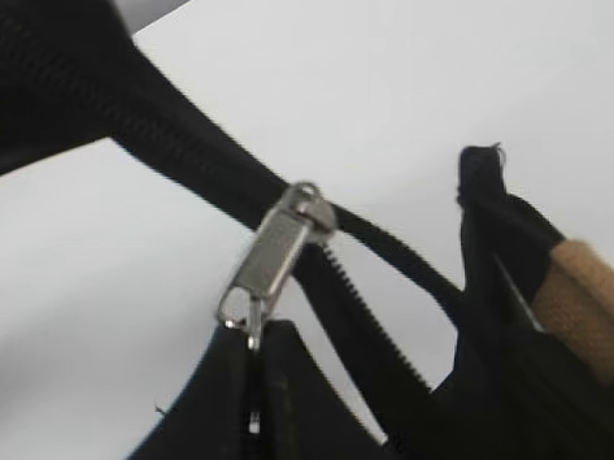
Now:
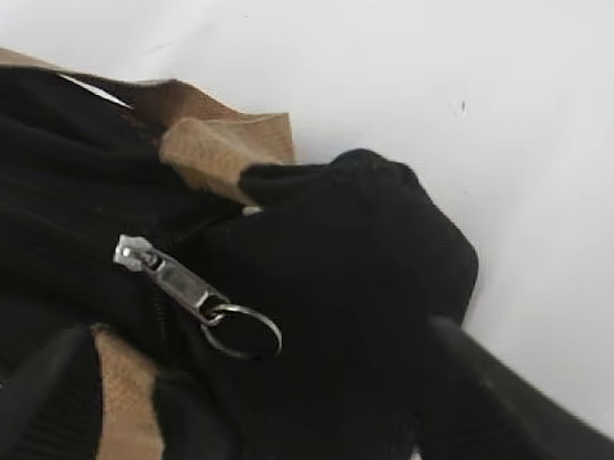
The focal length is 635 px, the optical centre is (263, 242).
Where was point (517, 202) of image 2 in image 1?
out of view
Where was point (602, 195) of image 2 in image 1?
out of view
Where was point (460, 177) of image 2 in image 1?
out of view
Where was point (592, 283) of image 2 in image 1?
out of view
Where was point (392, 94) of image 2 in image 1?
out of view
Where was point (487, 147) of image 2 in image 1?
out of view
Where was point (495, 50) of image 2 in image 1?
out of view
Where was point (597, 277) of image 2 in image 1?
out of view
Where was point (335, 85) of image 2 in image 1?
out of view
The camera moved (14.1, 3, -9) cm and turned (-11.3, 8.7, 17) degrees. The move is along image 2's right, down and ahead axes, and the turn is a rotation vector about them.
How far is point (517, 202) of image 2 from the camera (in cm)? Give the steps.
Match in image 1: out of view, so can't triangulate
Estimated depth ~ 31.3 cm
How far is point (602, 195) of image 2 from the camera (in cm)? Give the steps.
Match in image 1: out of view, so can't triangulate
Estimated depth ~ 30.2 cm
